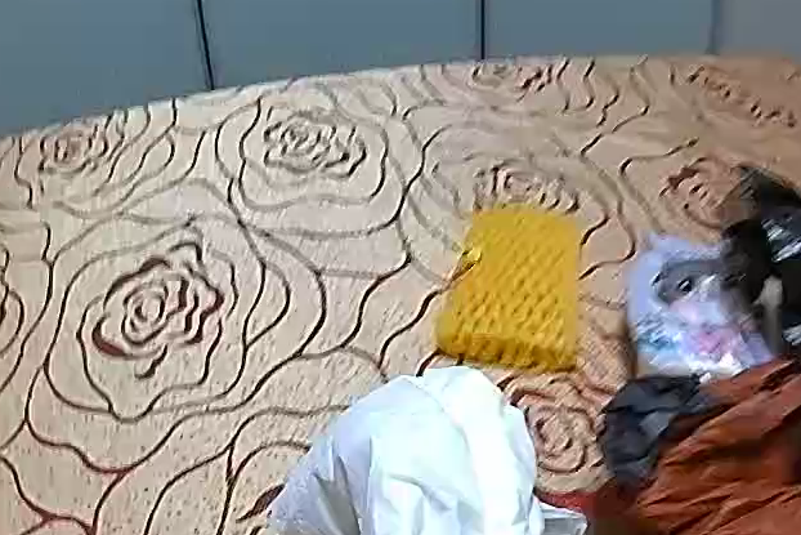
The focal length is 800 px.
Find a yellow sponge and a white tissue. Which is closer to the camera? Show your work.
Yellow sponge: at (513, 311), depth ≈ 27.3 cm
White tissue: at (412, 491), depth ≈ 10.4 cm
Depths: 10.4 < 27.3
Answer: white tissue
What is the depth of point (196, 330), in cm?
29.0
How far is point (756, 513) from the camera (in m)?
0.19
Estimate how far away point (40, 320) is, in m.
0.30
